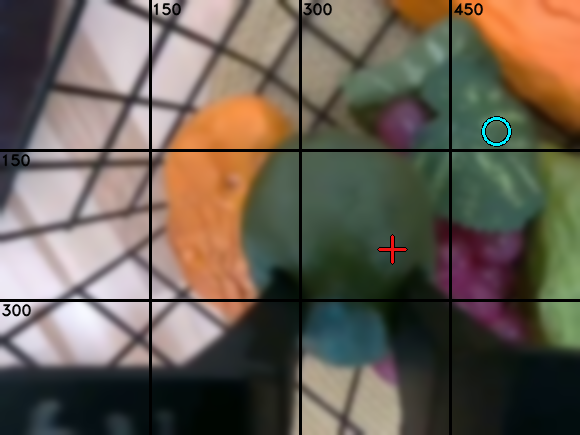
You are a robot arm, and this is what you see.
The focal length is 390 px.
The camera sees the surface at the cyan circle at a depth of 0.111 m.
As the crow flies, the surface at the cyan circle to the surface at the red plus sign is 0.051 m.
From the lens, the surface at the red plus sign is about 0.091 m away.
